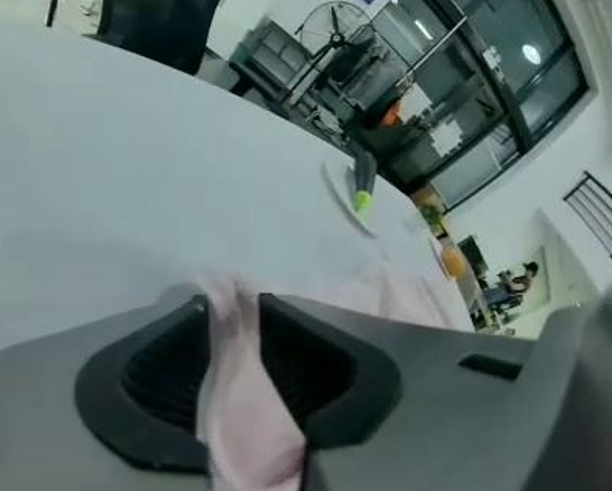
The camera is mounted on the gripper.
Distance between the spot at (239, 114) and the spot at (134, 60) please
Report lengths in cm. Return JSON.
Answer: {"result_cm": 14.9}
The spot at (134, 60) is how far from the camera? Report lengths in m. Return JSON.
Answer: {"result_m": 0.157}
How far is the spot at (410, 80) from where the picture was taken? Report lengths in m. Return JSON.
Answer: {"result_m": 2.810}
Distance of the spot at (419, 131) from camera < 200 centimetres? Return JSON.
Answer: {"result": false}
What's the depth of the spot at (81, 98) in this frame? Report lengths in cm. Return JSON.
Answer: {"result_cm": 10.0}
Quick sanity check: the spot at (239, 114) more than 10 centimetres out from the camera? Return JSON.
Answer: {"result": true}
